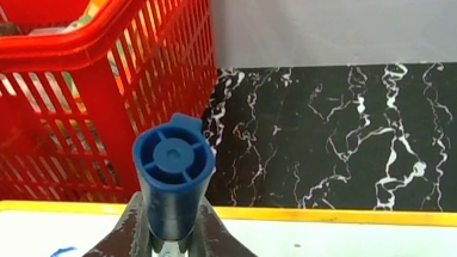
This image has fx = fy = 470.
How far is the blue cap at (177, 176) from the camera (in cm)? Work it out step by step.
Physical size ≈ 1.3 cm
Opposite edges: (141, 185), (214, 168)
Size in the image = √((214 - 141)² + (185 - 168)²) = 75 px
Distance from the camera = focal length · physical size / size in the image = 470 · 1.3 / 75 = 8.1 cm
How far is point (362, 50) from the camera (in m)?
0.588
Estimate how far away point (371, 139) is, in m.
0.502
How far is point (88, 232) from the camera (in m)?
0.247
